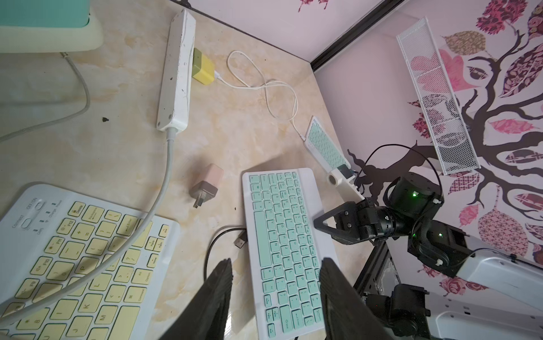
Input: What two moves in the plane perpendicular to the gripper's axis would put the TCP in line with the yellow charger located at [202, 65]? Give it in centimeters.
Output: 12.8 centimeters left, 8.0 centimeters up
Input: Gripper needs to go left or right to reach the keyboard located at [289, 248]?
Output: right
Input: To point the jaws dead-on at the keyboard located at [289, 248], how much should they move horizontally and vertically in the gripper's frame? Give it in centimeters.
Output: 2.7 centimeters right, 17.9 centimeters down
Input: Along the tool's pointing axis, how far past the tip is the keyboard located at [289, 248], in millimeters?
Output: 165 millimeters
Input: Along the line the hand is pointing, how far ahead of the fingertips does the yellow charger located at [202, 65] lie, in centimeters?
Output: 31.8 centimeters
